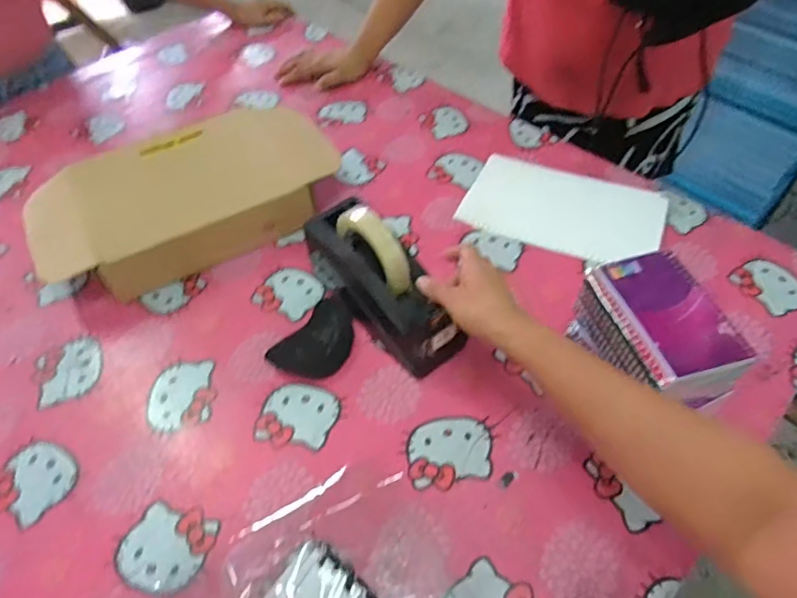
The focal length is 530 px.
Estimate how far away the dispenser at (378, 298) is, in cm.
57.5
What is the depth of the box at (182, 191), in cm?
69.8
